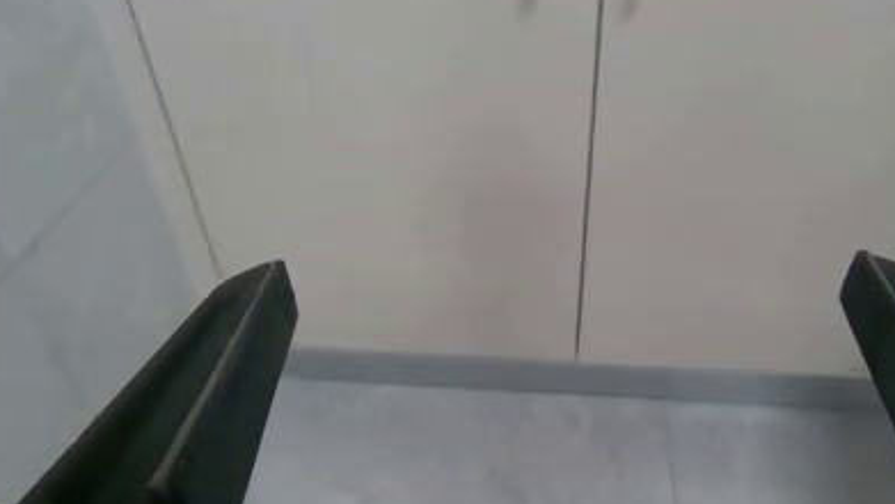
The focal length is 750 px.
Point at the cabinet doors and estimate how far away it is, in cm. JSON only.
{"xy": [587, 81], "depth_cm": 63.7}
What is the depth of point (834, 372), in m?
0.863
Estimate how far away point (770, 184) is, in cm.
69.4
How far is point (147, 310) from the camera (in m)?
0.740
